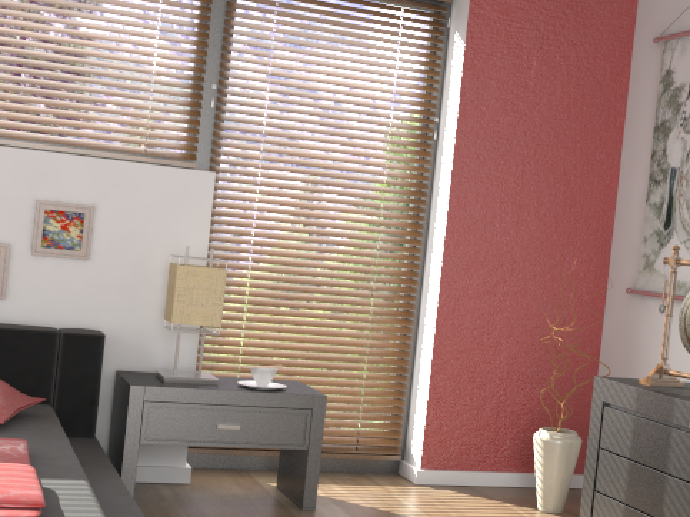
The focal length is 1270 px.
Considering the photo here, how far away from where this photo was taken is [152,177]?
4.88 m

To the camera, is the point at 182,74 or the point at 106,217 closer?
the point at 106,217

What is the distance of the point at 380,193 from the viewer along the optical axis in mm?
5499

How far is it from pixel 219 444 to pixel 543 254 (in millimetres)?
1734

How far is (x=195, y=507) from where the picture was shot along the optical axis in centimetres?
455

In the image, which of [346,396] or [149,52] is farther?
[346,396]

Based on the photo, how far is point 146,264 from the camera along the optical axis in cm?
489

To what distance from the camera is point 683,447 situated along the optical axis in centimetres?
385

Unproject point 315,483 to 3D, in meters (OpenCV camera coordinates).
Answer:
(-0.11, 0.82, 4.65)

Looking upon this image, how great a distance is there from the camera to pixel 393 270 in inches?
216

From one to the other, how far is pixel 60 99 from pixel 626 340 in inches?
99.0

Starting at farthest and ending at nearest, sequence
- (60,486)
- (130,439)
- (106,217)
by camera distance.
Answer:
(106,217), (130,439), (60,486)

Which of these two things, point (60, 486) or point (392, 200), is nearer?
point (60, 486)

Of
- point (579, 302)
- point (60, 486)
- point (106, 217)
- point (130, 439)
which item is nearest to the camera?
point (60, 486)

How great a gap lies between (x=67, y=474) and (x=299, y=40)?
2.46 metres

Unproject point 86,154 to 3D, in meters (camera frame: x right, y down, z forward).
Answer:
(-0.99, -0.40, 5.08)

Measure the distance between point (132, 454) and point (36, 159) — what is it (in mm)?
1146

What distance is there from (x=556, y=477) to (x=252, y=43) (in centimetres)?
214

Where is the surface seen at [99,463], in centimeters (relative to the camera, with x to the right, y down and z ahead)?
(-79, 67, 423)

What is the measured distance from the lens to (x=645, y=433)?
4.08m

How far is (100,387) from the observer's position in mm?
4866

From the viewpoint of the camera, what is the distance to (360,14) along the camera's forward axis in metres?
5.44

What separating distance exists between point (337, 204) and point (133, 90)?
37.5 inches
